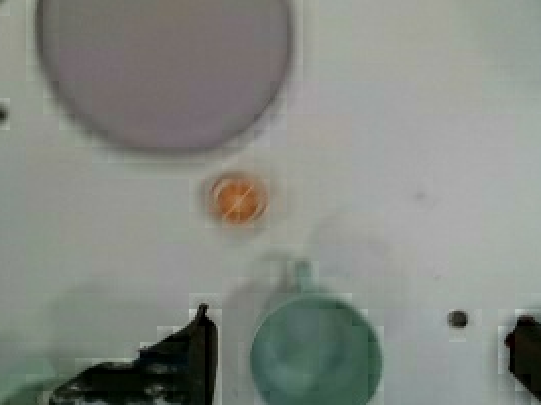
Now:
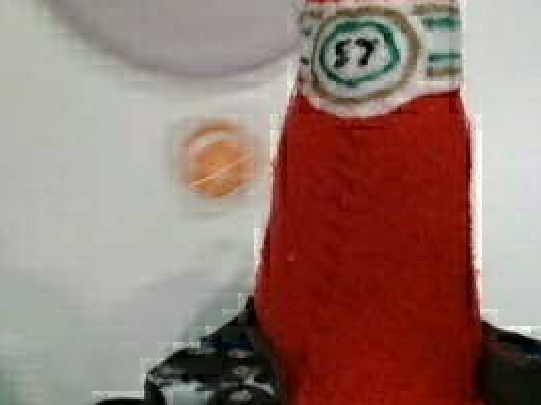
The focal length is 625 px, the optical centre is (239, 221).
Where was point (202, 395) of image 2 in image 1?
on the gripper
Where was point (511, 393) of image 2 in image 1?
on the gripper
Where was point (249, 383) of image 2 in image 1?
on the gripper
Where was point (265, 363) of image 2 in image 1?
on the gripper
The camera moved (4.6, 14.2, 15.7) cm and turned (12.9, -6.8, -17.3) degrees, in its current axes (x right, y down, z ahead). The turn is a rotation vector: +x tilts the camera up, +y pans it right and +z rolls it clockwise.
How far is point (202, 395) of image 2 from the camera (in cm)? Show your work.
Same point in image 1: it moves with the camera, so can't triangulate
Depth by eye ≈ 11.2 cm
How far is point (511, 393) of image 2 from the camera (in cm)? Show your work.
Same point in image 1: it moves with the camera, so can't triangulate
Depth by eye ≈ 13.7 cm
